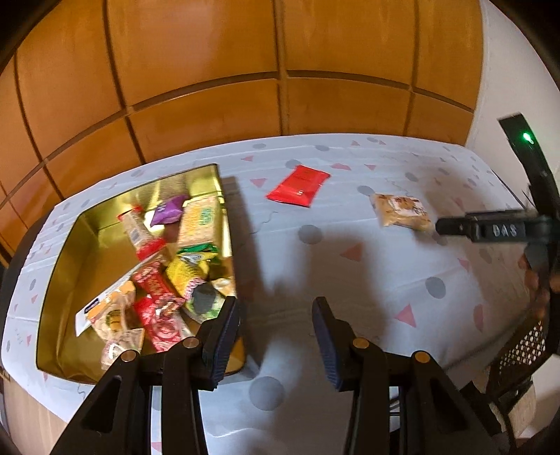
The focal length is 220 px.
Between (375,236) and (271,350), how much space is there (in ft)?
0.610

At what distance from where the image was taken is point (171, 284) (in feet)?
0.681

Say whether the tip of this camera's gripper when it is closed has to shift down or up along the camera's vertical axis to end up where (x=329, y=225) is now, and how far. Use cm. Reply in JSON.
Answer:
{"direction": "up", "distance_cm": 5.8}

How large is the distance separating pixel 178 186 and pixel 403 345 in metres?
0.355

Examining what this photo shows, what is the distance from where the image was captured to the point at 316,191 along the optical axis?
315 mm

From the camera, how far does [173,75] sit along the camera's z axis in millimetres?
327

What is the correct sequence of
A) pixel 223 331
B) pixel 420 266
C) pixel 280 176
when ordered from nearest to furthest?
pixel 223 331
pixel 420 266
pixel 280 176

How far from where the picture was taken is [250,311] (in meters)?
0.199

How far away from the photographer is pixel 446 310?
0.585 feet

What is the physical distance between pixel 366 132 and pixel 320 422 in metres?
0.640

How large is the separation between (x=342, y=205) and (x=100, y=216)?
401 millimetres

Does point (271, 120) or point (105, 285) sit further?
point (271, 120)

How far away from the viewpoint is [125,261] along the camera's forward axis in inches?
9.77

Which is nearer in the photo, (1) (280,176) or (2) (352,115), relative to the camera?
(1) (280,176)

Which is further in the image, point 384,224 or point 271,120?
point 271,120

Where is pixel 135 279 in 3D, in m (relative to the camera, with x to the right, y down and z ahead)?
(-0.156, 0.040, 0.201)

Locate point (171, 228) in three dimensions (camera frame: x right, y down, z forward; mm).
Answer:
(-148, -22, 281)

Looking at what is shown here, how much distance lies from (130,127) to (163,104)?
0.111 metres

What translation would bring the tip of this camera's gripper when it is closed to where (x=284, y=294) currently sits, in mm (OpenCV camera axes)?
(9, 16, 79)

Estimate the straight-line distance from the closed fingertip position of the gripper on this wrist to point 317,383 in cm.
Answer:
9.2

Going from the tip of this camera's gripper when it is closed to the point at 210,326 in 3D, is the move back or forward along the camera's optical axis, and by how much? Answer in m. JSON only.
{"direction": "back", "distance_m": 0.041}

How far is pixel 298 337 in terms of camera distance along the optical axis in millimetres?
180

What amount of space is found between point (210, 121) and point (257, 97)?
0.406ft

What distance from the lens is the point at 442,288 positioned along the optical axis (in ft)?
0.647

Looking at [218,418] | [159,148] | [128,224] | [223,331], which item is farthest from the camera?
[159,148]

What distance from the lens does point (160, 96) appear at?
14.21 inches

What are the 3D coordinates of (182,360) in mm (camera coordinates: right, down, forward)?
(-34, 42, 64)
